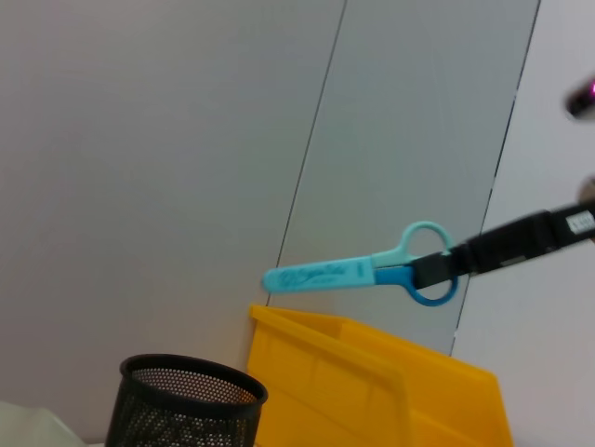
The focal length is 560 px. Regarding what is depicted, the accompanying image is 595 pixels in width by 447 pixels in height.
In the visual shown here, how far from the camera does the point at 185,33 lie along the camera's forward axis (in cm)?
44.8

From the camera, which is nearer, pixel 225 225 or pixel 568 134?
pixel 225 225

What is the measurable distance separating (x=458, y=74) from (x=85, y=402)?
0.580 metres

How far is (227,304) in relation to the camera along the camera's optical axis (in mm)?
523

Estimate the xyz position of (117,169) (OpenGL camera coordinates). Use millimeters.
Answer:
(-130, 42, -427)

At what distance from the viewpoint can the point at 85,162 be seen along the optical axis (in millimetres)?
410

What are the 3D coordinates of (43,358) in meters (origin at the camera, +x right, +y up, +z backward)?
(-0.178, -0.094, -0.410)

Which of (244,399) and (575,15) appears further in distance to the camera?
(575,15)

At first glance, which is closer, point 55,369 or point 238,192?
point 55,369

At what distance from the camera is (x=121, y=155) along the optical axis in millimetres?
428

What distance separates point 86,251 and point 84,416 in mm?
129

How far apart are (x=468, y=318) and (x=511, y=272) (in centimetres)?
9.2

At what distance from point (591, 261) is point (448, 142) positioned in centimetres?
24.4

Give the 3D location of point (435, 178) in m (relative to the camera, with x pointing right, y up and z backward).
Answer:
(0.187, 0.063, -0.738)

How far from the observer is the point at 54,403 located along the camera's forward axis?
421 mm

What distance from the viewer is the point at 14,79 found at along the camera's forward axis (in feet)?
1.214

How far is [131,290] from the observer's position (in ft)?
1.480

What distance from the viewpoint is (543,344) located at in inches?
30.28

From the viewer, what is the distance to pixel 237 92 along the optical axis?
49.1 centimetres

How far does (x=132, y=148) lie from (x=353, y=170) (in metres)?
0.265

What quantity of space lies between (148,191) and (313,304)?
0.787ft

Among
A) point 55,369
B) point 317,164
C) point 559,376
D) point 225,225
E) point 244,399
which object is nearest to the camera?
point 244,399

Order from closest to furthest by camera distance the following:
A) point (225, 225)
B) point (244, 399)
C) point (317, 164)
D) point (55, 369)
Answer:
point (244, 399) < point (55, 369) < point (225, 225) < point (317, 164)
